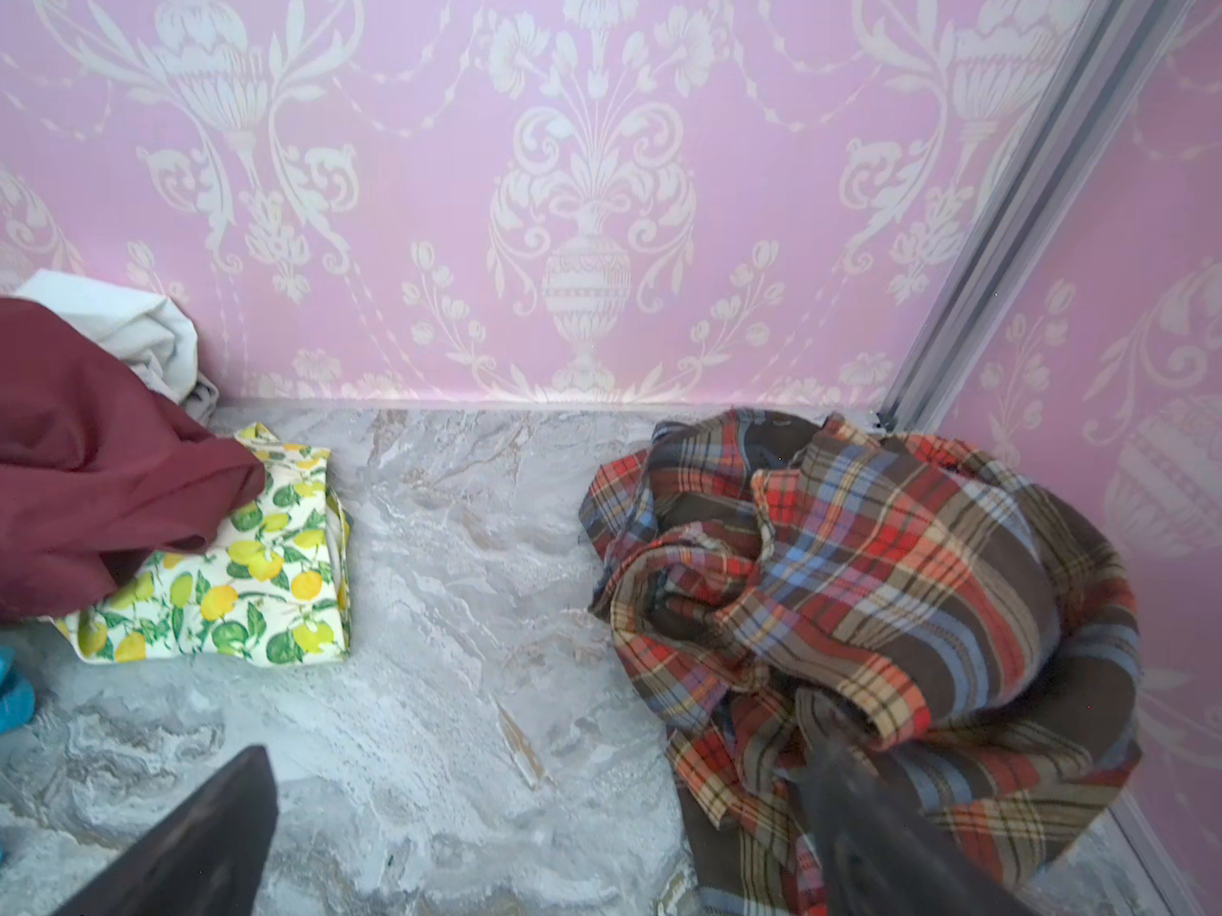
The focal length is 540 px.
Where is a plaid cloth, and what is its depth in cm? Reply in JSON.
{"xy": [847, 587], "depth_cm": 24.6}
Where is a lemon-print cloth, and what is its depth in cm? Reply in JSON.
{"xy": [256, 600], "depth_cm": 35.3}
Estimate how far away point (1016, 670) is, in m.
0.220
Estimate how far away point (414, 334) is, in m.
0.527
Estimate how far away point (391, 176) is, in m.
0.433
